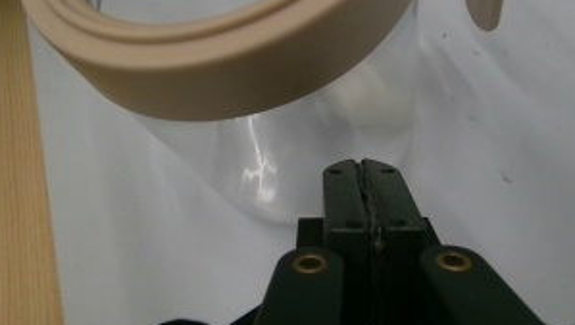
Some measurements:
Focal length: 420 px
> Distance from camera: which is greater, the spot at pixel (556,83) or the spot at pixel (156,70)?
the spot at pixel (556,83)
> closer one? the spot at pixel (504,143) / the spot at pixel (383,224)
the spot at pixel (383,224)
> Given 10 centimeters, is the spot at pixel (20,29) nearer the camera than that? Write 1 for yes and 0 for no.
0
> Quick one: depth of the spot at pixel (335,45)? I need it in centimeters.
7.1 centimeters
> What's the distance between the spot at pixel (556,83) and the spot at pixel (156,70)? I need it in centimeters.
14.2 centimeters
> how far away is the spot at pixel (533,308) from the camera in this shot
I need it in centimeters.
11.8 centimeters
